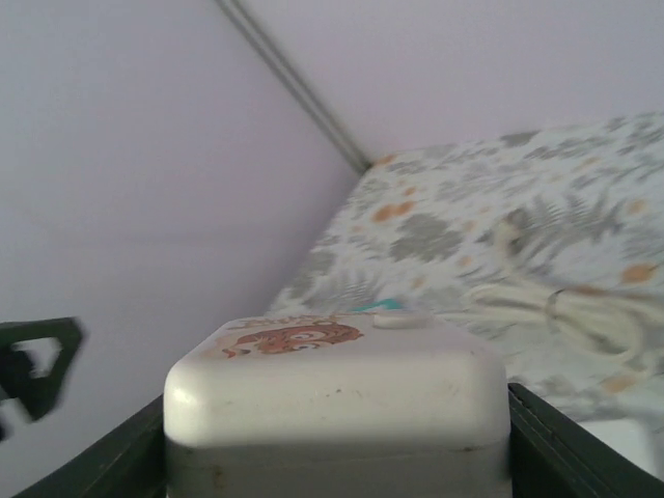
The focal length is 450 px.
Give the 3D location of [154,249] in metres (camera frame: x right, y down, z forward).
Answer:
(-0.272, 0.001, 0.685)

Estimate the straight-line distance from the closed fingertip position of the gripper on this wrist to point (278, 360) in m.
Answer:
0.03

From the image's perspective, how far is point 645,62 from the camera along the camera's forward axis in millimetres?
447

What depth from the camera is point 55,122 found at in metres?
0.60

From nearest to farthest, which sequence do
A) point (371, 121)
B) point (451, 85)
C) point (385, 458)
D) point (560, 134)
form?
1. point (385, 458)
2. point (560, 134)
3. point (451, 85)
4. point (371, 121)

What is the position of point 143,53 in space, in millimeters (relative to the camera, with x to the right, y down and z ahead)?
(-276, -287, 658)

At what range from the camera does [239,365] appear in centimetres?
7.3

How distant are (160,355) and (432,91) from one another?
0.58 m

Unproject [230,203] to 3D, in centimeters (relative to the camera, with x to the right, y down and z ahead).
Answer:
(-17.0, -7.6, 75.4)

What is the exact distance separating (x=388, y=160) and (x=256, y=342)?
0.76 m

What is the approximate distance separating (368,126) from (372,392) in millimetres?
777

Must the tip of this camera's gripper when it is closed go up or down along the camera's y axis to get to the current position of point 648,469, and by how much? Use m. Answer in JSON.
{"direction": "down", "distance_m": 0.098}

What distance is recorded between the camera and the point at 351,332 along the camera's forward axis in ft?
0.31

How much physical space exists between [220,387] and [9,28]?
0.70 metres

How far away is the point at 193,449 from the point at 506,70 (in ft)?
1.94

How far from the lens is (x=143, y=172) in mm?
669

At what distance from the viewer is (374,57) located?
0.66m

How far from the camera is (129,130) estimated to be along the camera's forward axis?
2.146 feet

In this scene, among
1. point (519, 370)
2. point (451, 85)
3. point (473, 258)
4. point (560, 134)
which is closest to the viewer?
point (519, 370)

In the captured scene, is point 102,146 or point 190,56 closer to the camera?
point 102,146

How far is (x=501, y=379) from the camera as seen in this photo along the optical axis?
0.242ft

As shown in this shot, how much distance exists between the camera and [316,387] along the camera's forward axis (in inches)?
2.74

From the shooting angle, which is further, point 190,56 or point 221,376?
point 190,56

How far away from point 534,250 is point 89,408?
639 millimetres

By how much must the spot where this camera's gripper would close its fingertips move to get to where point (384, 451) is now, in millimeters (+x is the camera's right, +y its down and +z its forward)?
(4, -3, -26)

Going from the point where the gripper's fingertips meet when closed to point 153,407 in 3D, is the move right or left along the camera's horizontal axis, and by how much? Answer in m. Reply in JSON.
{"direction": "left", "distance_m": 0.038}

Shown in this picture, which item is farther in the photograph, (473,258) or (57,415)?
(57,415)
